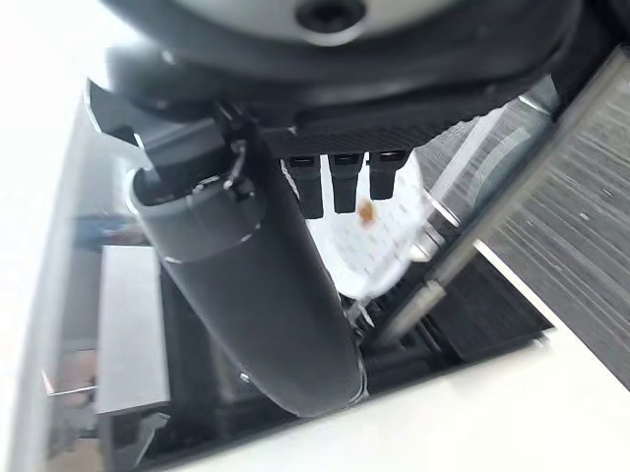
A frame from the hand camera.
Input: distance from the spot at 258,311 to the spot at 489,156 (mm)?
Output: 189 mm
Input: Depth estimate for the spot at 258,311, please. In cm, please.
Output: 6.4 cm
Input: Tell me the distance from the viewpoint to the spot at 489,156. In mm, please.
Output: 189 mm
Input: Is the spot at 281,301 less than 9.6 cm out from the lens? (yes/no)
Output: yes
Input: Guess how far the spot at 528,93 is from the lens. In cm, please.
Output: 15.6 cm
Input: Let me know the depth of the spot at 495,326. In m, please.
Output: 0.425 m
